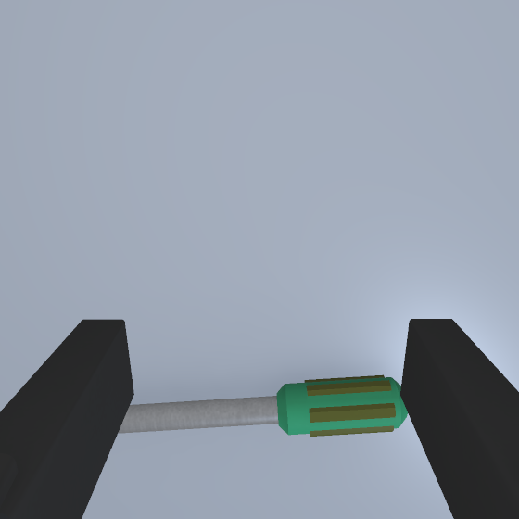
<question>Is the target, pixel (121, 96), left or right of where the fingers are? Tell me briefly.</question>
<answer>To reach pixel (121, 96), the hand has to go left.</answer>
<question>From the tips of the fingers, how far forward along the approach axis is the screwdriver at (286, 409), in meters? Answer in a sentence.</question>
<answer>In the gripper's forward direction, the gap from the tips to the screwdriver at (286, 409) measures 0.035m.</answer>
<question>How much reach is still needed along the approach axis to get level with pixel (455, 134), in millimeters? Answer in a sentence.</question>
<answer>Depth-wise, along the approach, pixel (455, 134) lies in front of the fingers by 50mm.</answer>
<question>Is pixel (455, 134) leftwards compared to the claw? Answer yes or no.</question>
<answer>No.</answer>
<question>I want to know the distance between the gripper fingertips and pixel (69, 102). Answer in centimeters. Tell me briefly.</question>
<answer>Pixel (69, 102) lies roughly 8.8cm from the fingertips.</answer>
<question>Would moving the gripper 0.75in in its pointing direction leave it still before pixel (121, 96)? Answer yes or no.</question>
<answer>Yes.</answer>
